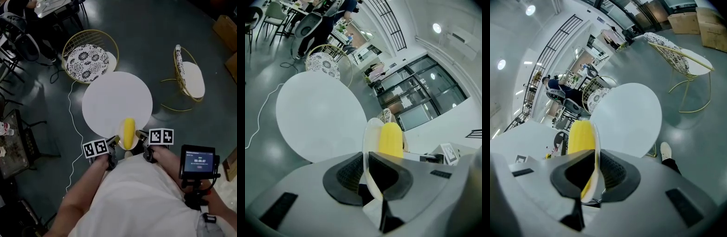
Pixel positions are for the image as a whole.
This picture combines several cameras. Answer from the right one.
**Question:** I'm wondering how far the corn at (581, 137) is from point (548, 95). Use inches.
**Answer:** roughly 67.1 in

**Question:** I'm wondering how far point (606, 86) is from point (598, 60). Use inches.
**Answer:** roughly 177.6 in

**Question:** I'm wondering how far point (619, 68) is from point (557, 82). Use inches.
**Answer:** roughly 83.7 in

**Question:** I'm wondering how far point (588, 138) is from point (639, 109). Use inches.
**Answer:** roughly 10.4 in

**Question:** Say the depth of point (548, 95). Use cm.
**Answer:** roughly 115.7 cm

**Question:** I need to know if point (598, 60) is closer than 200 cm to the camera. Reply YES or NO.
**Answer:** NO

